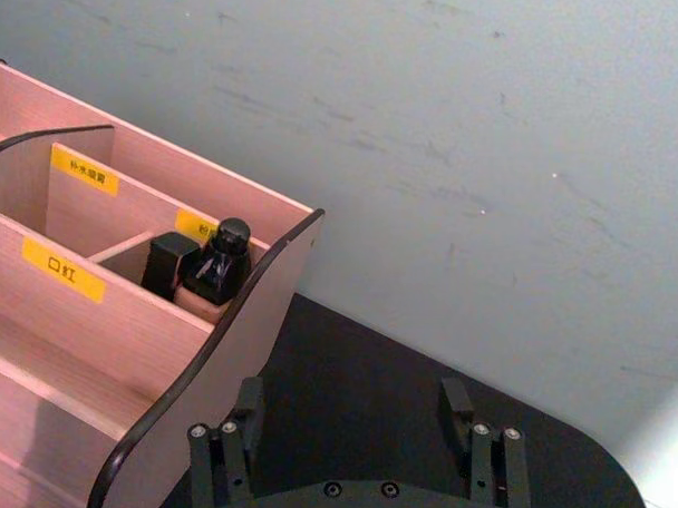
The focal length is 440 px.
distance camera the small dark bottle located at 218,264
Measure in m. -> Approximately 0.216 m.
What depth does the camera see point 652,412 at? Measure in m. -> The camera is 0.409 m from point 652,412.
What's the 3D distance point 191,370 to the small dark bottle located at 218,264? Measure in m. -> 0.055 m
i need the depth for point 539,355
Measure in m. -> Depth: 0.419 m.
Depth estimate for point 191,370, please. Measure in m. -> It's roughly 0.183 m from the lens.
Depth reading at point 292,44? Measure in m. -> Approximately 0.378 m.
